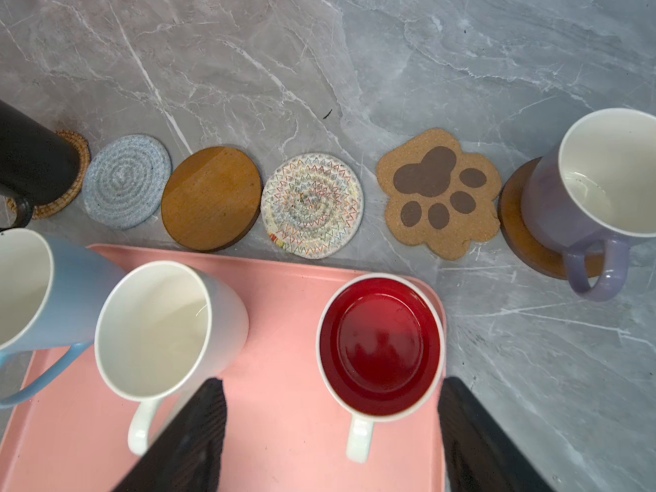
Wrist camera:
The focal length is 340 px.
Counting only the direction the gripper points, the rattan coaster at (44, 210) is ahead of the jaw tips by 11.1 inches.
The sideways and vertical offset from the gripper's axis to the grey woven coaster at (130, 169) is 9.1 inches left and 2.1 inches down.
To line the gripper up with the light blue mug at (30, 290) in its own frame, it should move 10.5 inches left and 4.3 inches down.
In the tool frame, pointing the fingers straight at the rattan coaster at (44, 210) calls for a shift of 13.0 inches left and 3.7 inches down.
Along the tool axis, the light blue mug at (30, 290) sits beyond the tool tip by 6.8 inches.
